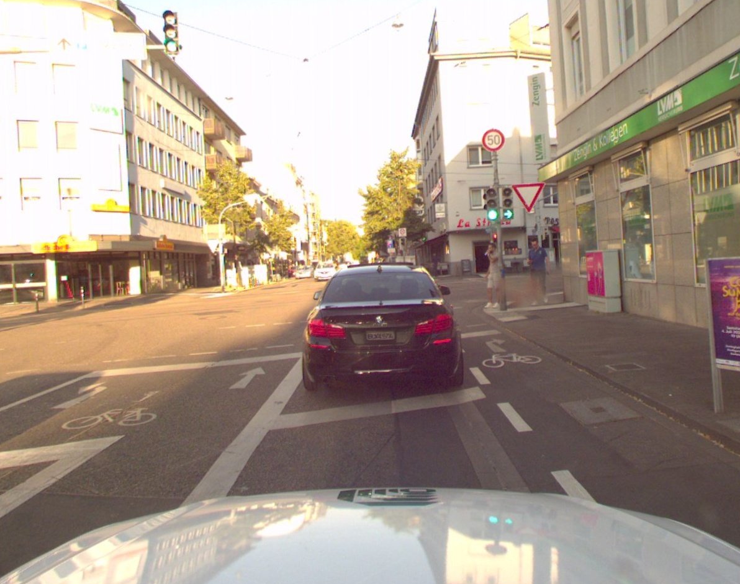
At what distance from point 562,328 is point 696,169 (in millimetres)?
3402

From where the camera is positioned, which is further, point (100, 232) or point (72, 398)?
point (100, 232)

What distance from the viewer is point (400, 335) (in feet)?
20.7

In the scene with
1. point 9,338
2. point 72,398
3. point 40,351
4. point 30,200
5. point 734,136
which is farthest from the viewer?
point 30,200

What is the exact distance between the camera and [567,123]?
1545 centimetres

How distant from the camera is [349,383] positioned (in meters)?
6.81

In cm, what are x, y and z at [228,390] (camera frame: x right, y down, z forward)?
(-173, 117, 744)

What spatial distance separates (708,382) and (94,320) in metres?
18.0

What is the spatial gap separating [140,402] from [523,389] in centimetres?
434

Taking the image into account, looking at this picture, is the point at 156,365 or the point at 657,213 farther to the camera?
the point at 657,213

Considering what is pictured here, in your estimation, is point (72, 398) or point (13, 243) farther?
point (13, 243)

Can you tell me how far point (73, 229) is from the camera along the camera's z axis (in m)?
32.6

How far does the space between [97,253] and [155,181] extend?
694 centimetres

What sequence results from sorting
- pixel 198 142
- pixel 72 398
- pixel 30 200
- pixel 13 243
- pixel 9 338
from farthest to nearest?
pixel 198 142 > pixel 30 200 > pixel 13 243 > pixel 9 338 > pixel 72 398

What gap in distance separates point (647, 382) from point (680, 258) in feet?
15.7

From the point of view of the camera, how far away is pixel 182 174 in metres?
45.1

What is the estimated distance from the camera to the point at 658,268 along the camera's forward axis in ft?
35.6

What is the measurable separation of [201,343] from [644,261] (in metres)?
9.16

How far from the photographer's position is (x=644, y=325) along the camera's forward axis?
33.3 feet

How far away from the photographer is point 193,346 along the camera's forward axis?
455 inches

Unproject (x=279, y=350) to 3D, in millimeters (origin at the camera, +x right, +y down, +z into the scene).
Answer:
(-1574, 984, 10577)

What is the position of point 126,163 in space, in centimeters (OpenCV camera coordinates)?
(-1410, -737, 3476)

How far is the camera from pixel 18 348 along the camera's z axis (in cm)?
1290
